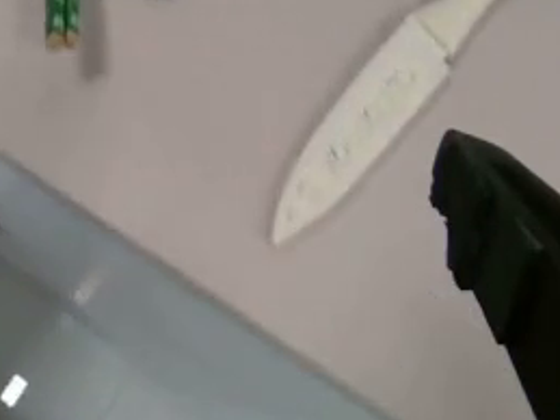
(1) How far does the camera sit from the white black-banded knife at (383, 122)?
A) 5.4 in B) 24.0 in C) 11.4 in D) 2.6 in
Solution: C
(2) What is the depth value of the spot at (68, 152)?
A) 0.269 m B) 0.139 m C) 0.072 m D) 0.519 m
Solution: A
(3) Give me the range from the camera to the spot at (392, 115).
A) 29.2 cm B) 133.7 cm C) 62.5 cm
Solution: A
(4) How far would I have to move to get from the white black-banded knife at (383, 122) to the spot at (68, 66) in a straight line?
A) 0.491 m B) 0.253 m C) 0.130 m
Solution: C
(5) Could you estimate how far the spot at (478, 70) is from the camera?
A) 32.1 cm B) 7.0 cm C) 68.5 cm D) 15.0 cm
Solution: A
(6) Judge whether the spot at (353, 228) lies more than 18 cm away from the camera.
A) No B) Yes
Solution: B
